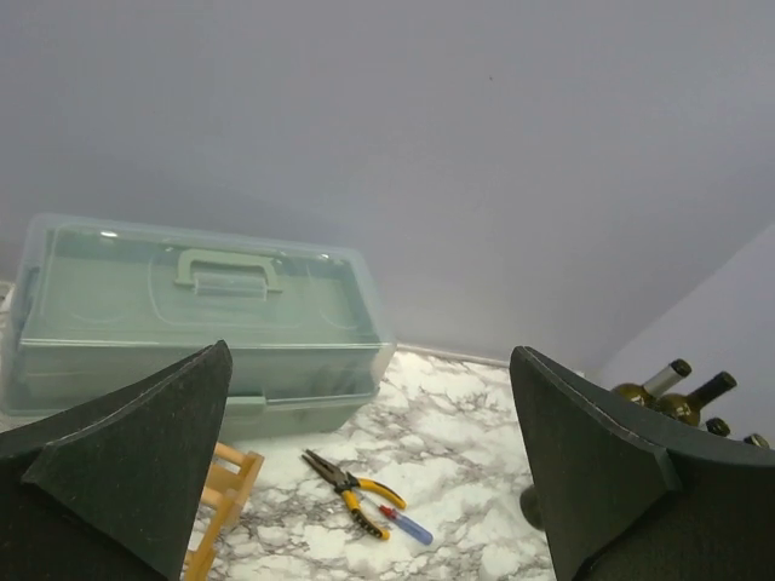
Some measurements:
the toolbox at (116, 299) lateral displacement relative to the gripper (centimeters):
left 27.3
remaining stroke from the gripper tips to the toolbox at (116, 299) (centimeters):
22.4
